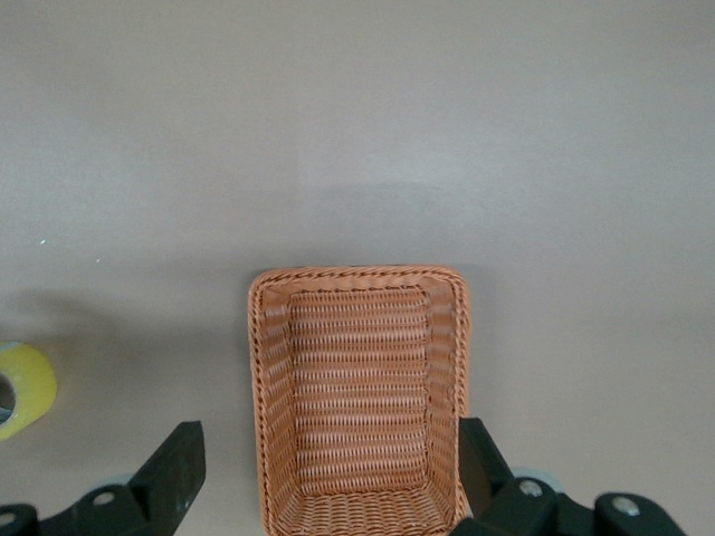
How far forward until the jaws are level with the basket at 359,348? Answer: Around 14.5 in forward.
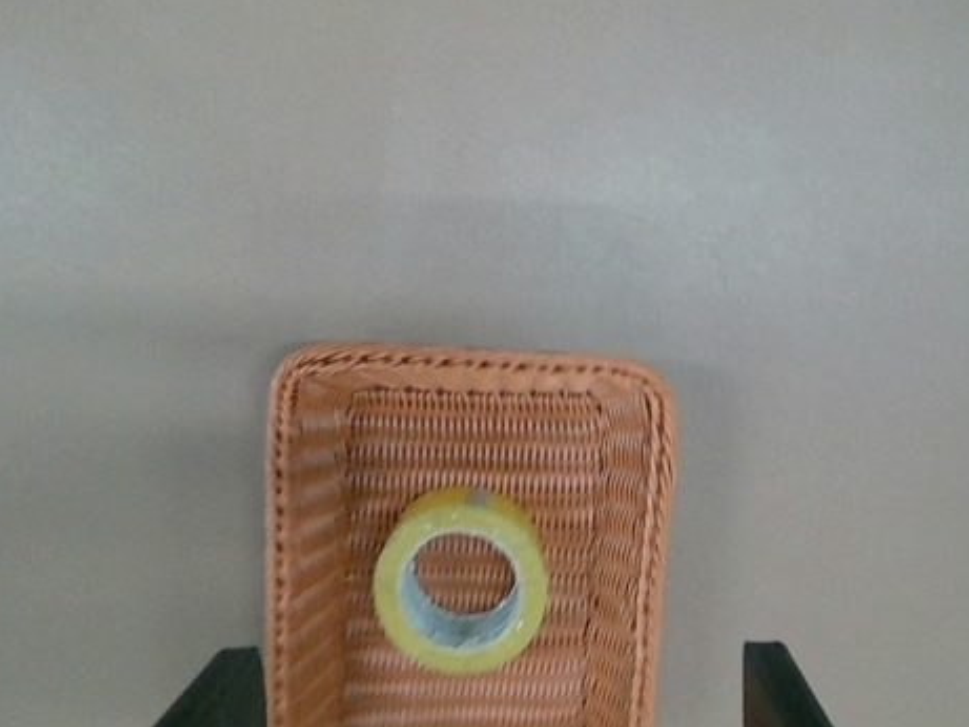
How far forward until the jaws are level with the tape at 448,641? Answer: Around 13.6 in forward.
